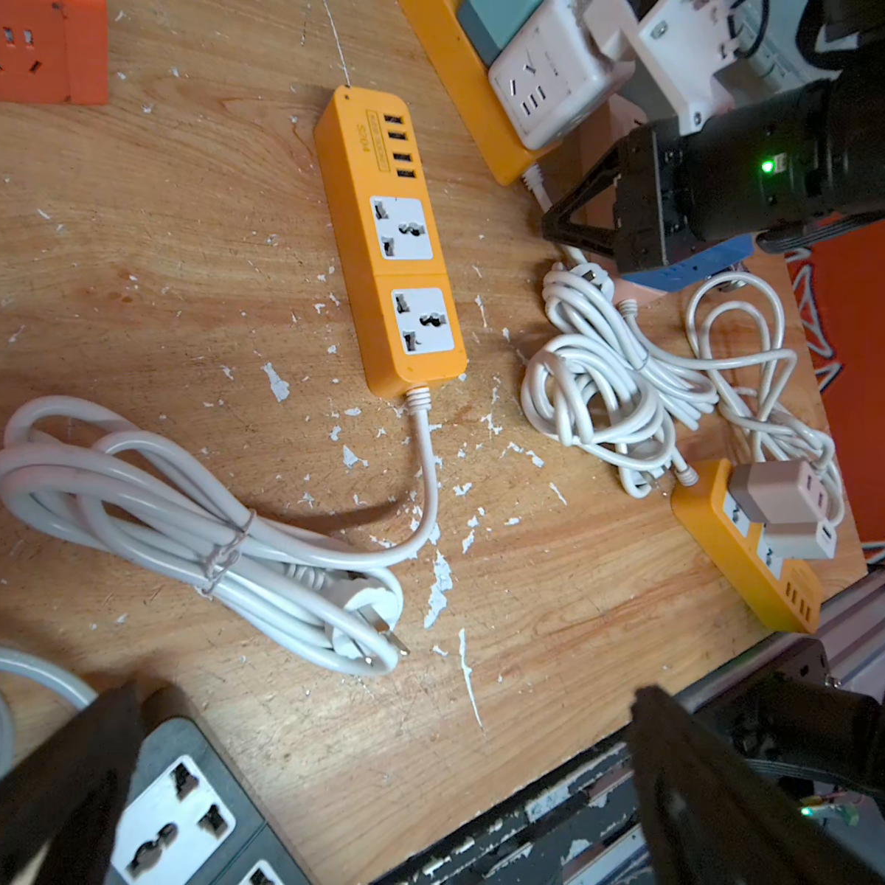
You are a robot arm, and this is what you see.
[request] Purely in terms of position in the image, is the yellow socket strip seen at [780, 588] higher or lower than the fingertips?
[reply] Higher.
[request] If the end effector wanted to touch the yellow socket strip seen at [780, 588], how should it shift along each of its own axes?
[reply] Right 30.6 cm, down 18.3 cm and forward 22.2 cm.
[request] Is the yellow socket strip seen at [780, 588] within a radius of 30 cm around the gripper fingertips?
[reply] No.
